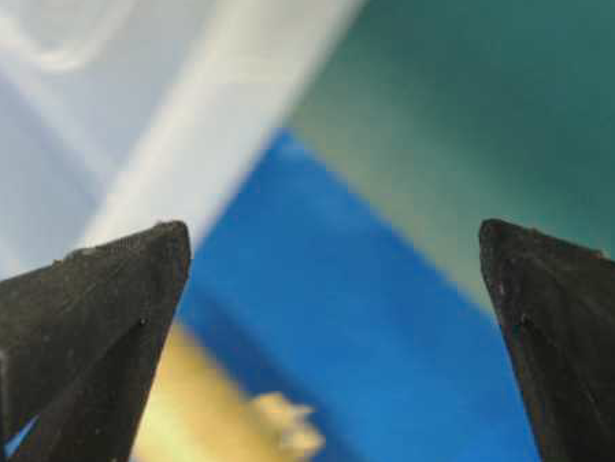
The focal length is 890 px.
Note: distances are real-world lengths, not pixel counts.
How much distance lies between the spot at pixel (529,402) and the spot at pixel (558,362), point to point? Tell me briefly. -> Approximately 0.4 inches.
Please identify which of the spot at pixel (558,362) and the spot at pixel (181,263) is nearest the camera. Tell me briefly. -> Should be the spot at pixel (558,362).
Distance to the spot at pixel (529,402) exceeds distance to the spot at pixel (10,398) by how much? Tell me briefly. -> Depth difference is 1.6 inches.
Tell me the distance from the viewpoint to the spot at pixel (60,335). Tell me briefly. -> I'd say 4.1 inches.
